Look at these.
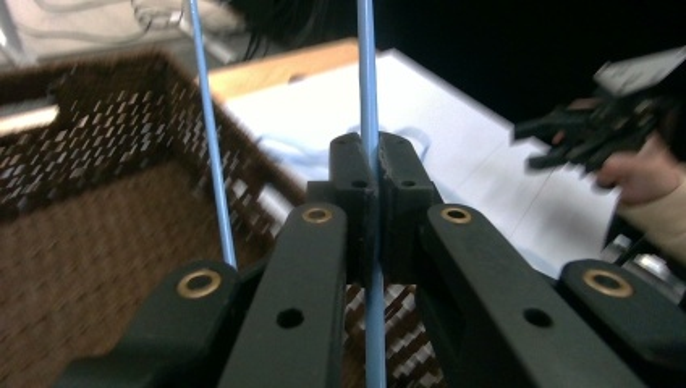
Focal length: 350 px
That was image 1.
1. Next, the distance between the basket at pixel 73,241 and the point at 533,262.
47.8 cm
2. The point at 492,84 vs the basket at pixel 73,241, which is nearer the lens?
the basket at pixel 73,241
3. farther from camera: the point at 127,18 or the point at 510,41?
the point at 127,18
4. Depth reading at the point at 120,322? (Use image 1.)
25.5 cm
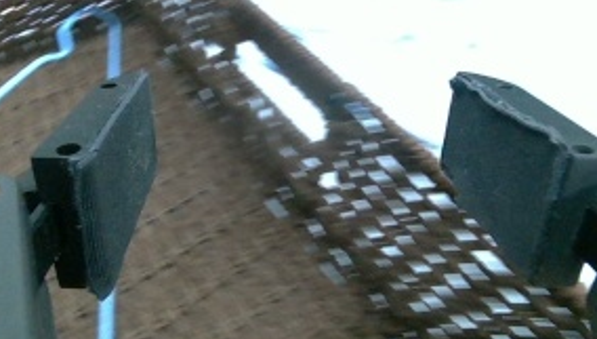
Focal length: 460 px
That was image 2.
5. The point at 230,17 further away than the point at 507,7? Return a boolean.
false
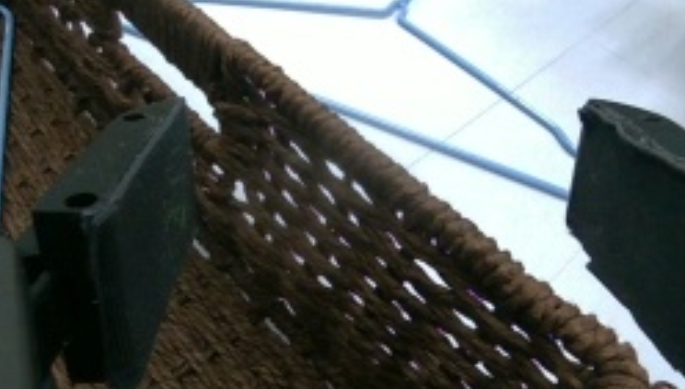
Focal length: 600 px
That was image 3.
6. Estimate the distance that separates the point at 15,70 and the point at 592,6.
38.8 cm
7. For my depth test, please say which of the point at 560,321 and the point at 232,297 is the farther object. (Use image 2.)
the point at 232,297
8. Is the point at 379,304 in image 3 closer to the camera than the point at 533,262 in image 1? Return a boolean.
true
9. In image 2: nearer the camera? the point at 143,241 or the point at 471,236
the point at 471,236
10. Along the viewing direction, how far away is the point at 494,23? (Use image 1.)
101.3 cm
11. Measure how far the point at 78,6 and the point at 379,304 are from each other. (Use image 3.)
18.9 cm
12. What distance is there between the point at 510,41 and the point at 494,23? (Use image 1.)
7.1 cm
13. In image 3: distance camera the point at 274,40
37.2 cm
